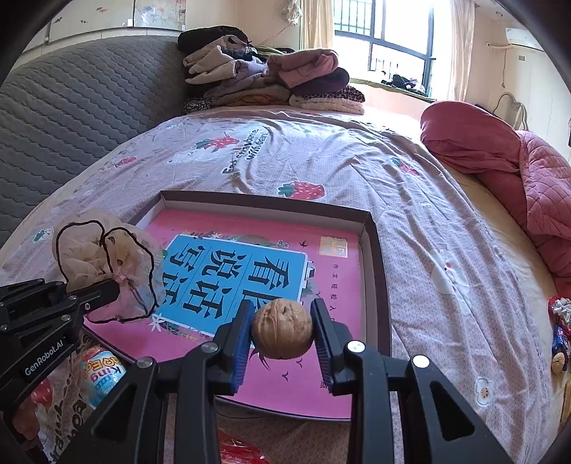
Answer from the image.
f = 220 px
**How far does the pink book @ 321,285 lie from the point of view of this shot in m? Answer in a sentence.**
The camera depth at the pink book @ 321,285 is 0.208 meters.

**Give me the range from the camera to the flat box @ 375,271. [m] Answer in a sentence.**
The estimated depth of the flat box @ 375,271 from the camera is 0.201 meters.

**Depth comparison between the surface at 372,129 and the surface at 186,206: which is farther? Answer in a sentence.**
Of the surface at 372,129 and the surface at 186,206, the one sitting further away is the surface at 372,129.

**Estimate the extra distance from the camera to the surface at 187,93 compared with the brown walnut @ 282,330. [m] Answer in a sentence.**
The surface at 187,93 is farther from the camera than the brown walnut @ 282,330 by 0.854 meters.

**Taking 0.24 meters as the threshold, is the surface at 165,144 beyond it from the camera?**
Yes.

